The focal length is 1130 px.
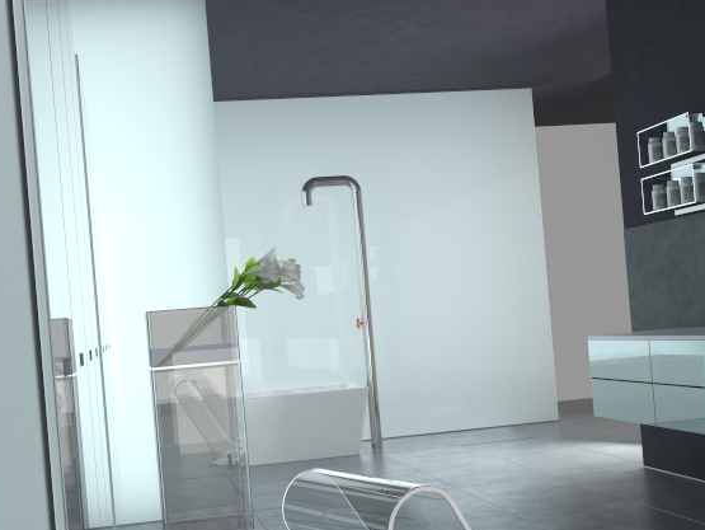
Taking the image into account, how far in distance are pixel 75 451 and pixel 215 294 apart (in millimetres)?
6142

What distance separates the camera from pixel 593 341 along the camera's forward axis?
7.70 meters

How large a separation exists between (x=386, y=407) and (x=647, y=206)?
508cm

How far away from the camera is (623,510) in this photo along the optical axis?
7.01 m

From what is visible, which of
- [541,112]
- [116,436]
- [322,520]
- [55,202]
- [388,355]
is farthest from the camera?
[541,112]

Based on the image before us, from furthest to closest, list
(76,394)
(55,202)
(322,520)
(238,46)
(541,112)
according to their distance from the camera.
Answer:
(541,112) > (238,46) > (322,520) > (76,394) > (55,202)

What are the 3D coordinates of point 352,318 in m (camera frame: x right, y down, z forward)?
(0.00, 0.58, 12.27)

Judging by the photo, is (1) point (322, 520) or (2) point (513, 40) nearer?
(1) point (322, 520)

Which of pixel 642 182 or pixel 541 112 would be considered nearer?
pixel 642 182

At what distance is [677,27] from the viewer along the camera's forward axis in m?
7.83

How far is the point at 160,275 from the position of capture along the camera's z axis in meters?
8.10

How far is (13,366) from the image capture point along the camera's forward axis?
5.43 ft

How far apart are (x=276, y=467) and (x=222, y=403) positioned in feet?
11.1

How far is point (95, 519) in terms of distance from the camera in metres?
2.72

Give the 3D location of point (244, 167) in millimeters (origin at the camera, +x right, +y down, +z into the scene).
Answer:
(-1159, -1045, 12142)

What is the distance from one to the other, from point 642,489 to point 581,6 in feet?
13.6

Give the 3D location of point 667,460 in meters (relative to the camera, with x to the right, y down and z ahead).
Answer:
(2.35, 1.46, 8.35)

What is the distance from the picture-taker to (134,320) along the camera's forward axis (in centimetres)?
804

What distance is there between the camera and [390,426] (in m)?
12.3

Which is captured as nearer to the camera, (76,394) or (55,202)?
(55,202)

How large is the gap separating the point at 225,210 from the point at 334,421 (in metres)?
2.66

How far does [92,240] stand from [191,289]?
3276 mm

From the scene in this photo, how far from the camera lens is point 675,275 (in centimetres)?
803
